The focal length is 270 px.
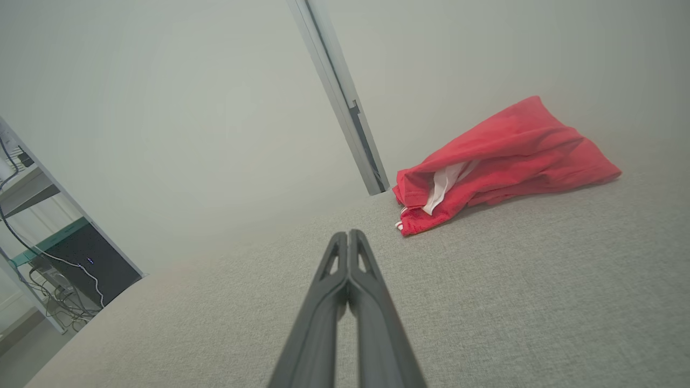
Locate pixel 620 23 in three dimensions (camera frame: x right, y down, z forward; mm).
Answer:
(576, -403, 513)

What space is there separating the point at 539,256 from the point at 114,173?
1062mm

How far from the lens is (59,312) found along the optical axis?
4.461 feet

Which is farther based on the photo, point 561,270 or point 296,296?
point 296,296

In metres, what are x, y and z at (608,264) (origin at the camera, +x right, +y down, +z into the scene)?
(0.197, 0.037, 0.191)

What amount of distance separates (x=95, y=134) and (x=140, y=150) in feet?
0.430

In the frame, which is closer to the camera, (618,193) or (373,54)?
(618,193)

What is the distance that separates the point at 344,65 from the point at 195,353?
635mm

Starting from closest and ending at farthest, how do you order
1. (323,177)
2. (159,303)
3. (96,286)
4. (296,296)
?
1. (296,296)
2. (159,303)
3. (323,177)
4. (96,286)

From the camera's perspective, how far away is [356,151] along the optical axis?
71.7 centimetres

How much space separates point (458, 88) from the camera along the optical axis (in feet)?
2.038

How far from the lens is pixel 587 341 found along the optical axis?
15.9cm

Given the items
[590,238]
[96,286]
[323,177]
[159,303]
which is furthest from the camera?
[96,286]

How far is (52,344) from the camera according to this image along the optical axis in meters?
1.340

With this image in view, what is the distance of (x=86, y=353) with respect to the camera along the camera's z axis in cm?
40.4

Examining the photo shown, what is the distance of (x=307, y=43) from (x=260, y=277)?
0.548 meters

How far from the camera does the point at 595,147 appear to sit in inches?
10.16

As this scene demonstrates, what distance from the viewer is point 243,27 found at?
611 mm

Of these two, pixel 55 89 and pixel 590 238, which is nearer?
pixel 590 238

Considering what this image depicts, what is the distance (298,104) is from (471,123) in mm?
436

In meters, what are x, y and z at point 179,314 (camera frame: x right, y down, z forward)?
(-0.242, 0.145, 0.383)

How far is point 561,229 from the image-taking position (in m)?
0.234

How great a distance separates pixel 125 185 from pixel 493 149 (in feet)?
3.294
